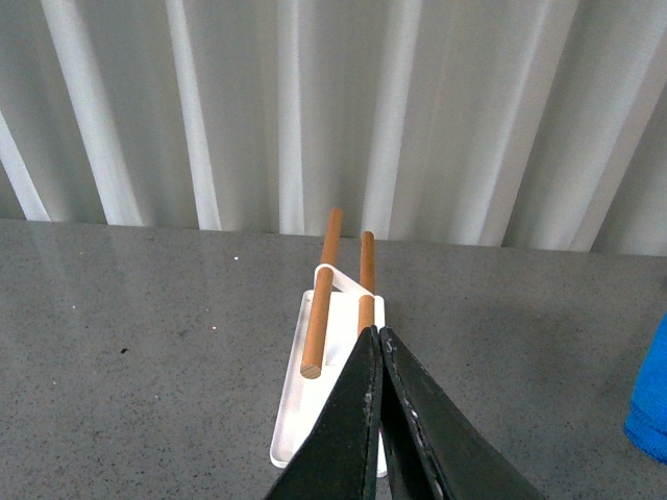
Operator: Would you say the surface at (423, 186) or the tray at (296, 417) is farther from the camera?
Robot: surface at (423, 186)
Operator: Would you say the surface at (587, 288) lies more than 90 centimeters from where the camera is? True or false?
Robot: False.
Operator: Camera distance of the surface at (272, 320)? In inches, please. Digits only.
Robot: 20.5
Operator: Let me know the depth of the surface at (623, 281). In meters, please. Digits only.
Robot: 0.638
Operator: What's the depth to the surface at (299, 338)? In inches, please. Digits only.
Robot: 19.4
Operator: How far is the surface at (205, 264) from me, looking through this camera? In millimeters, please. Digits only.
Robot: 624
